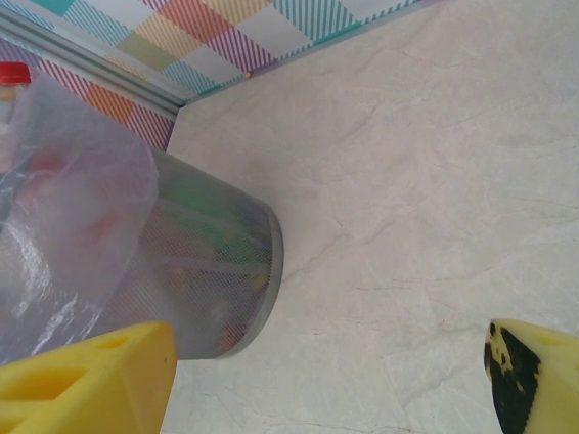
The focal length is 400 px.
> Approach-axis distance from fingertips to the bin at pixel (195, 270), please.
approximately 9.4 in
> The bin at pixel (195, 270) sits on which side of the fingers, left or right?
left
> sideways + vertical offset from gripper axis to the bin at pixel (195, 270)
4.8 in left / 6.5 in down
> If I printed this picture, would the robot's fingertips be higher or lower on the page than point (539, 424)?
higher
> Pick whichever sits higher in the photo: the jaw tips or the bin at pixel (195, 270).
the bin at pixel (195, 270)
